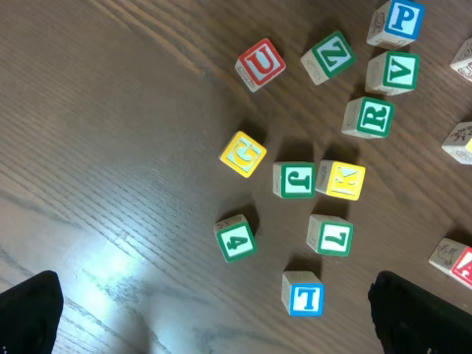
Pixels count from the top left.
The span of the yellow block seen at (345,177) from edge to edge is 3.0 cm.
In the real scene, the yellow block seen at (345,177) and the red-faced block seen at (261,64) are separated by 12.0 cm, point to point.
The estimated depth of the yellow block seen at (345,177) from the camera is 27.5 cm.
